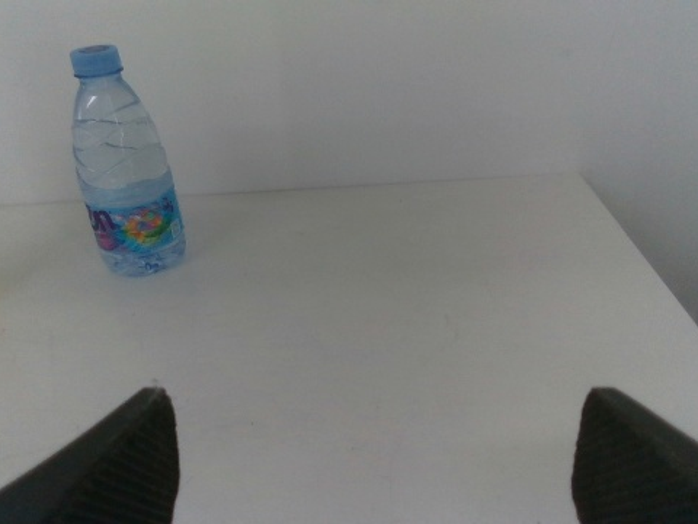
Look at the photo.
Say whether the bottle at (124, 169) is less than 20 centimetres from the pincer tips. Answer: No
